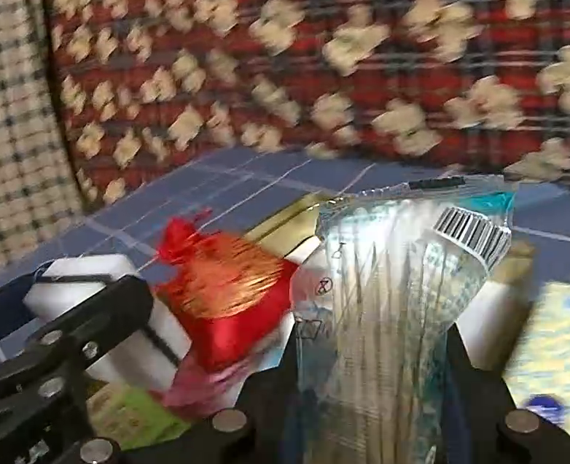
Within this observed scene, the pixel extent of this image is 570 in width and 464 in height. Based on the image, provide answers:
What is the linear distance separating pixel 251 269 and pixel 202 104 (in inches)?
21.34

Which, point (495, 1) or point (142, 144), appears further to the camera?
point (142, 144)

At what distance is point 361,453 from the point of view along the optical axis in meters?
0.088

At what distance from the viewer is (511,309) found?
213 mm

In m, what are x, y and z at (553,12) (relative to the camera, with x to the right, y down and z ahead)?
(0.235, -0.203, 0.317)

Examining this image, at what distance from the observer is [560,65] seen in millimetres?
339

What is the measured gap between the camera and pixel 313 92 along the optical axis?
1.767ft

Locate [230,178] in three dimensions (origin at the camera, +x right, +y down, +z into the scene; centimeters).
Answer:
(-7.2, -6.9, 58.3)

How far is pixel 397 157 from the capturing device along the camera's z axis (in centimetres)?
51.8

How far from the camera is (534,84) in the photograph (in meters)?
0.367

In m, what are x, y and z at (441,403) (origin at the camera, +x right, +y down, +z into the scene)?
(0.034, 0.039, 0.091)

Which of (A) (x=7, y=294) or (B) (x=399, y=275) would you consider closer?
(B) (x=399, y=275)

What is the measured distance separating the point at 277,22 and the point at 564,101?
344mm

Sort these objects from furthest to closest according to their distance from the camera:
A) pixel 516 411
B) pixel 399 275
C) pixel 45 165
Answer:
pixel 45 165 → pixel 399 275 → pixel 516 411

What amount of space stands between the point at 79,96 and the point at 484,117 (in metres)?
0.832

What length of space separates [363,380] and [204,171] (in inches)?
21.91

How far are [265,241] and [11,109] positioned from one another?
2.724 feet

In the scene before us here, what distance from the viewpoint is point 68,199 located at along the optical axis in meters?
0.978

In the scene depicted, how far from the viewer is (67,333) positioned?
0.124 m

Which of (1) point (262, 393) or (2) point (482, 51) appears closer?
(1) point (262, 393)

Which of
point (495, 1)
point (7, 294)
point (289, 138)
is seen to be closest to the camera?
point (7, 294)

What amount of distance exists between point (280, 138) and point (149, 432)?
19.47 inches

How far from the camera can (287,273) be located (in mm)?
246
